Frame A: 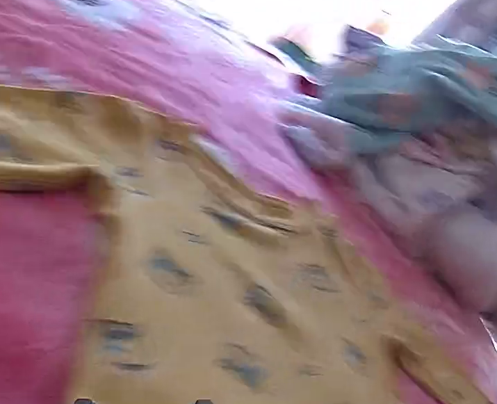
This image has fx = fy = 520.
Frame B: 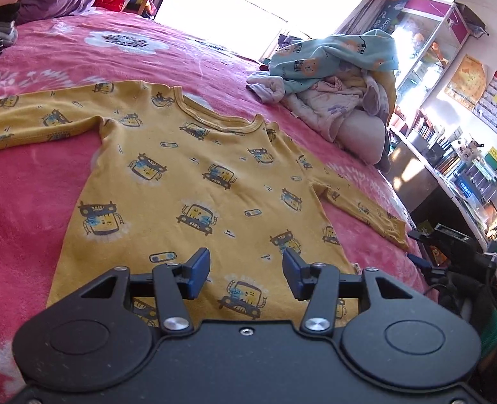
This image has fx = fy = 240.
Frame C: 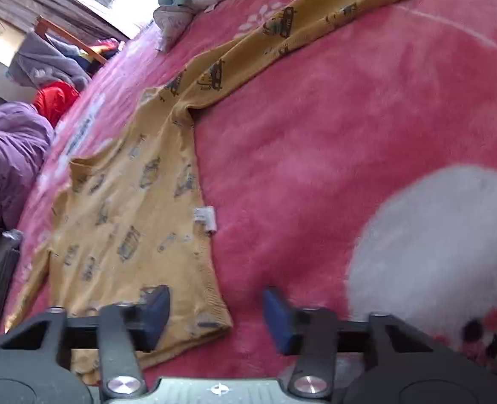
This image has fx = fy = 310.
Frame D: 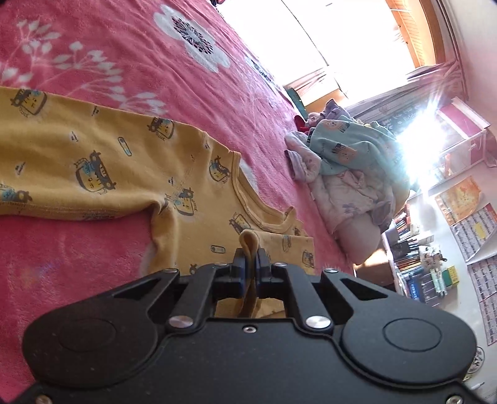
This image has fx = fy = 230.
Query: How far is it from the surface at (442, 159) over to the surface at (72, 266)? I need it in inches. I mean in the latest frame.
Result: 90.5 inches
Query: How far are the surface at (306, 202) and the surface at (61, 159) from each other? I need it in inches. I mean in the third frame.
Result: 29.8 inches
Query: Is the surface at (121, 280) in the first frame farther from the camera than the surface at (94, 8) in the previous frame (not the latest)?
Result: nope
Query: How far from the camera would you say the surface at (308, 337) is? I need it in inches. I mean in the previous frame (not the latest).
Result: 3.0 inches
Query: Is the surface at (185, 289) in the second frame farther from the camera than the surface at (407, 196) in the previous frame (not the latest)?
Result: nope
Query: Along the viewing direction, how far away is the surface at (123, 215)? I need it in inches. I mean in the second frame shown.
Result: 6.3 inches
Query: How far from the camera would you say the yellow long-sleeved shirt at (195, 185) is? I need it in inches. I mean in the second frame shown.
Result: 8.7 inches
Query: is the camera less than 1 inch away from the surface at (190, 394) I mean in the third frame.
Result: nope
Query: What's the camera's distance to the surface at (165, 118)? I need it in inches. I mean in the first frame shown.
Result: 16.7 inches
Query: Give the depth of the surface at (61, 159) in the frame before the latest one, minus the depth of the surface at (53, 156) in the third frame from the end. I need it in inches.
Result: 22.1 inches
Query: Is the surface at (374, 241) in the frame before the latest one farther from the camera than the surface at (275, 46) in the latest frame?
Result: nope
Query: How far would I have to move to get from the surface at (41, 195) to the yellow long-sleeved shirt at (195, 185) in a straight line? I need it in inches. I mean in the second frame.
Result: 5.5 inches
